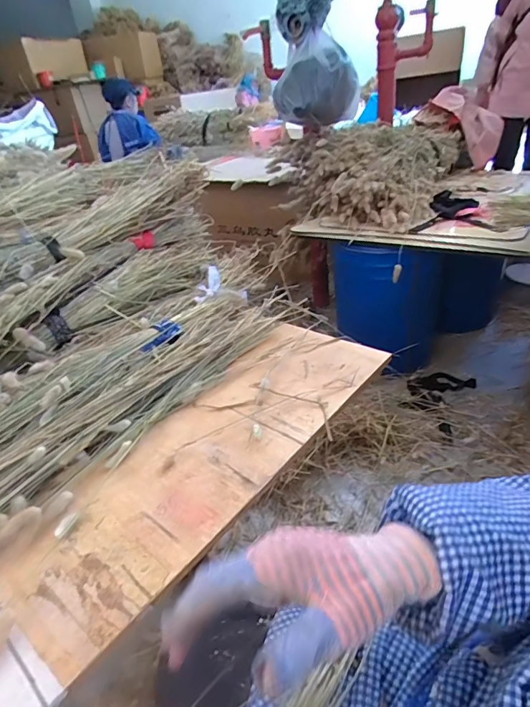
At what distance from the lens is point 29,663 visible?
35.5cm

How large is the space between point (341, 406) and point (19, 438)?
40.1 cm

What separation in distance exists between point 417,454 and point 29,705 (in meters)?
1.056

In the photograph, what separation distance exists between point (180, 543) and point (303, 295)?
196.1 centimetres

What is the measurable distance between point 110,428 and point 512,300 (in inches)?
72.30

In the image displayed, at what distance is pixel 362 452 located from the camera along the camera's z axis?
1.204m

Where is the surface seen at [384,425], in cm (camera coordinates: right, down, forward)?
(34.6, 20.7, 123.8)

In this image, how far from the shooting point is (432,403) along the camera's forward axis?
1365 millimetres

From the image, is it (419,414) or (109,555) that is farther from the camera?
(419,414)

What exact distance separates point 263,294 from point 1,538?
625mm

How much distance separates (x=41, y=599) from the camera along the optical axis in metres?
0.397

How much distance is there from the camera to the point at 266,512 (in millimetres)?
1103

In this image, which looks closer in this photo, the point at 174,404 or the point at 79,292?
the point at 174,404

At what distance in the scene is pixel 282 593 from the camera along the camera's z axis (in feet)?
0.776

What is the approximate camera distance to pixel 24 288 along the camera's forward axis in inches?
25.53

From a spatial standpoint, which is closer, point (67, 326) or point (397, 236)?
point (67, 326)

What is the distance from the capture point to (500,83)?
216.3 cm

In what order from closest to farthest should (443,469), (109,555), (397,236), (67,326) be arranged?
(109,555) → (67,326) → (443,469) → (397,236)

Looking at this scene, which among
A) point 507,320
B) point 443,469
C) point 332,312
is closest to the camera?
point 443,469

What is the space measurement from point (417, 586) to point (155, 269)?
26.45 inches

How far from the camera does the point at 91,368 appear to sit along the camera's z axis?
0.594 meters

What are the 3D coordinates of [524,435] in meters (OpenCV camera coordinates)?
(0.727, 0.230, 1.204)

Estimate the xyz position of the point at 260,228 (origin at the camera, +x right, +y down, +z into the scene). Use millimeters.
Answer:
(-25, -670, 2303)
